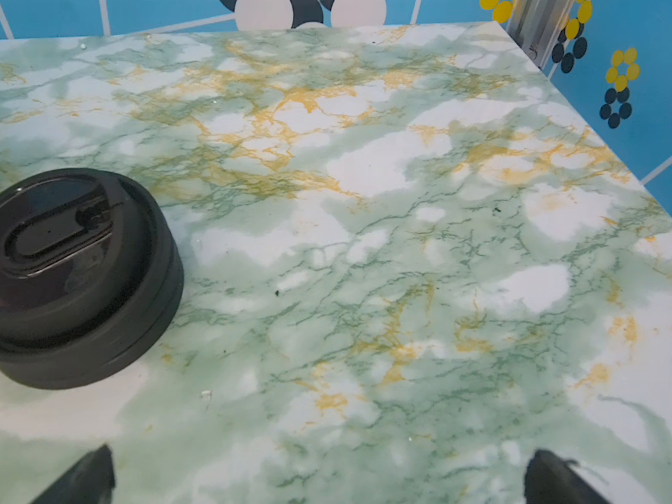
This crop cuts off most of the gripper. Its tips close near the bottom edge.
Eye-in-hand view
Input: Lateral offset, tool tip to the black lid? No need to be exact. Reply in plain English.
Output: Best guess: 9 cm to the left.
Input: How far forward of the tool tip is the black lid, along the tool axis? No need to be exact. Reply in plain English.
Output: That'd be 7 cm.
